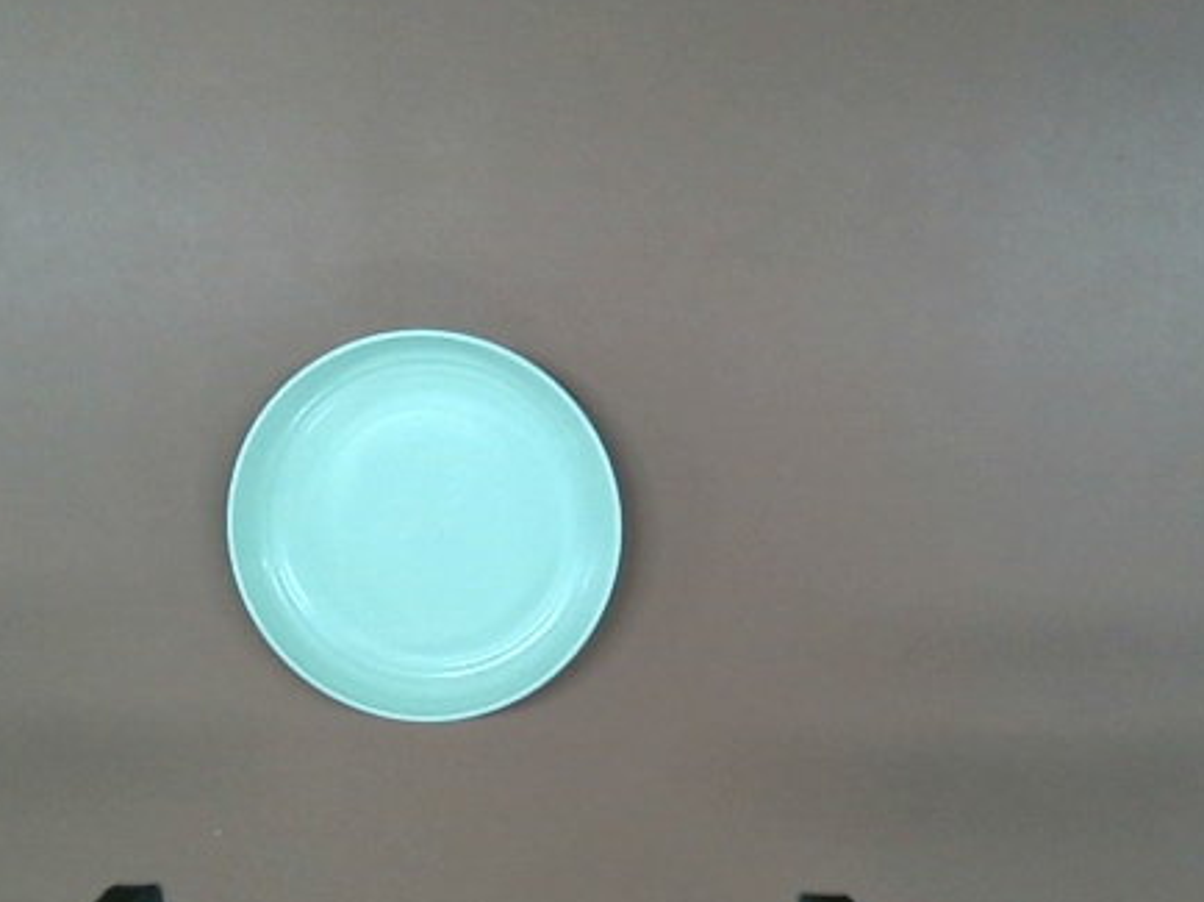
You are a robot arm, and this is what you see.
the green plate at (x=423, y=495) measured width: 0.20 meters
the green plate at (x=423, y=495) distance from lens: 0.56 meters
